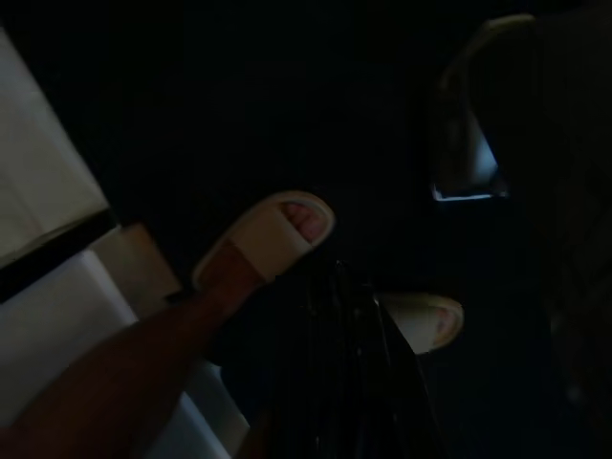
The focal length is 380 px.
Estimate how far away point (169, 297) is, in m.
0.660
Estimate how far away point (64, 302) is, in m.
0.521
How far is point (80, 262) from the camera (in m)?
0.554
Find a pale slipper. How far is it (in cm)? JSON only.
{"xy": [276, 234], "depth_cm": 58.1}
